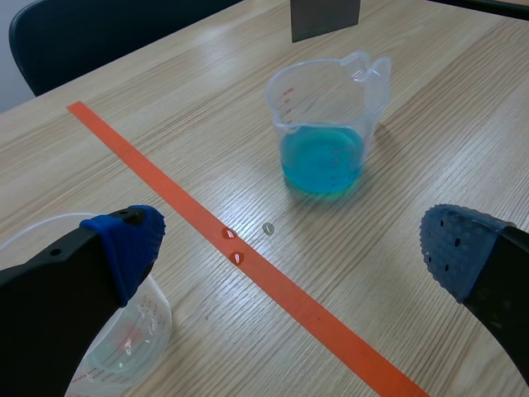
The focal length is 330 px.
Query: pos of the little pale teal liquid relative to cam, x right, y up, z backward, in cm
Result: (4.1, 3.7, -25.1)
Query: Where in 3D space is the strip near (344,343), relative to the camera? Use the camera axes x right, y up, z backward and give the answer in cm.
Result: (5.0, -9.1, -21.2)
